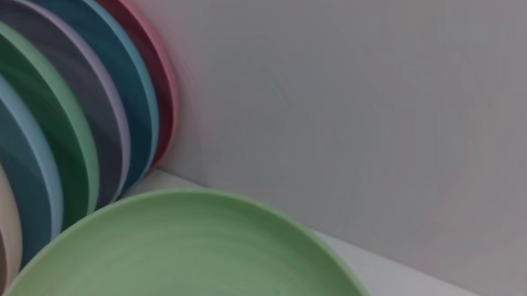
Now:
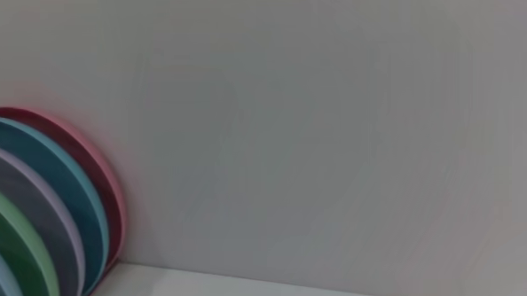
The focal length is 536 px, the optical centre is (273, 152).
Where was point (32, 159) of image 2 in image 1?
[93, 37]
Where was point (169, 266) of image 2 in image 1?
[208, 181]
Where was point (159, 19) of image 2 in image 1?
out of view
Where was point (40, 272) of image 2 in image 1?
[83, 162]
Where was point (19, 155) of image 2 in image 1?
[79, 30]
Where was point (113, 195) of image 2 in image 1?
[169, 96]
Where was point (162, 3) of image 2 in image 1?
out of view
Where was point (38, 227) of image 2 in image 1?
[89, 113]
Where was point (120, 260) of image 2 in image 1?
[159, 162]
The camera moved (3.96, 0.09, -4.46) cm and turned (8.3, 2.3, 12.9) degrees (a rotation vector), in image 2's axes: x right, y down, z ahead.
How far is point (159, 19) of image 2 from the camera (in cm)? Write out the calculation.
Match in image 1: out of view, so can't triangulate
Estimated depth ≈ 41.4 cm
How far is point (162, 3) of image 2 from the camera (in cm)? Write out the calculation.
Match in image 1: out of view, so can't triangulate
Estimated depth ≈ 40.7 cm
